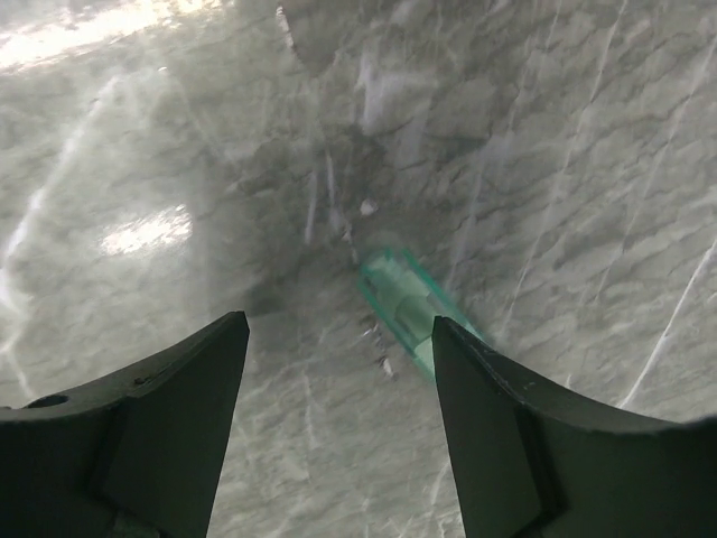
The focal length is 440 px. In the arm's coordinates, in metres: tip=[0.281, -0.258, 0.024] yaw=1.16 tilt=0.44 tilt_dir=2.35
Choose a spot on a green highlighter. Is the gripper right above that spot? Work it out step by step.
Green highlighter: at (409, 304)
Spot straight below the gripper: (335, 304)
Error right in the image: about 0.024 m
Error up in the image: about 0.004 m
Image right, in the arm's axes = (cos(yaw), sin(yaw)) = (cos(1.16), sin(1.16)) = (0.399, 0.917)
Image up, in the arm's axes = (-sin(yaw), cos(yaw)) = (-0.917, 0.399)
Move = error right * image right + error up * image up = 0.024 * (0.399, 0.917) + 0.004 * (-0.917, 0.399) = (0.006, 0.024) m
New position = tip + move = (0.281, -0.258) + (0.006, 0.024) = (0.287, -0.234) m
Length of the move = sqrt(0.006^2 + 0.024^2) = 0.025 m
Lined up (within 0.02 m)? 0.025 >= 0.02, so no
